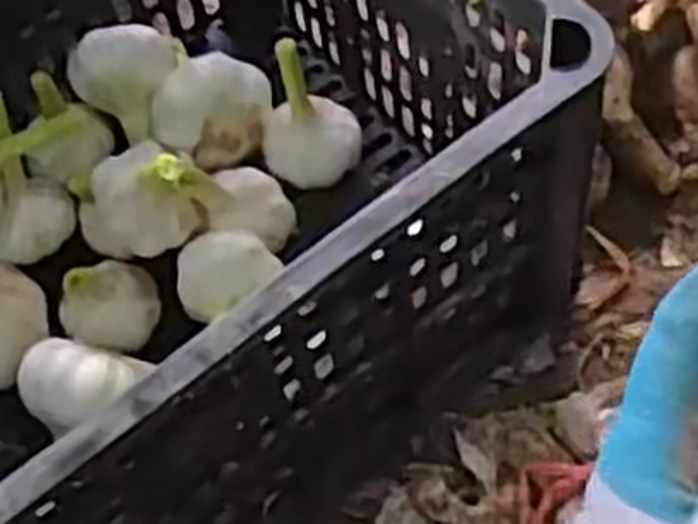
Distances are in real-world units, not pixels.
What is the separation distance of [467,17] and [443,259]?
0.110m

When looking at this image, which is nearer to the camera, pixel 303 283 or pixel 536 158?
pixel 303 283

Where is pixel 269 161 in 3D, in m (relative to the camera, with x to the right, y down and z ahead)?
(-0.045, -0.056, 0.668)

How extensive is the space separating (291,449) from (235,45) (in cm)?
28.1

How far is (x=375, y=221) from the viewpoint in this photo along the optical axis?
1.440 feet

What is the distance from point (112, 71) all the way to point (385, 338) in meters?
0.243

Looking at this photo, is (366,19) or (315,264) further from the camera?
(366,19)

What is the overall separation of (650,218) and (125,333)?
12.10 inches

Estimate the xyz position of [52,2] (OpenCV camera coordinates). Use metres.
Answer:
(-0.159, -0.139, 0.639)

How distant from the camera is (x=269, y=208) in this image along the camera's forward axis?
646mm

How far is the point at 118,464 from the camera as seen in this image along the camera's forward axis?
463mm

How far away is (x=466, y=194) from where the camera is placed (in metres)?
0.492

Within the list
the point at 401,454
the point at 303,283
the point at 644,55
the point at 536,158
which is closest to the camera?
the point at 303,283

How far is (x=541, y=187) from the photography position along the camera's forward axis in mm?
532

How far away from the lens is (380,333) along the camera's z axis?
537mm

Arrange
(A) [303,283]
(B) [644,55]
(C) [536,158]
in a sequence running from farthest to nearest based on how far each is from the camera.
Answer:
(B) [644,55] → (C) [536,158] → (A) [303,283]

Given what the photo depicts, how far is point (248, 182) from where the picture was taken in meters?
0.649

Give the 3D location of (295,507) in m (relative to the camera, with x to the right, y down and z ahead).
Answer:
(-0.027, 0.123, 0.597)

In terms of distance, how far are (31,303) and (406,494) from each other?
223 millimetres

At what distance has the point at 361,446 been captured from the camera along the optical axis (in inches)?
24.01

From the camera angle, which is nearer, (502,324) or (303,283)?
(303,283)

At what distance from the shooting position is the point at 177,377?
16.36 inches

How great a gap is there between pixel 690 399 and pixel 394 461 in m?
0.332
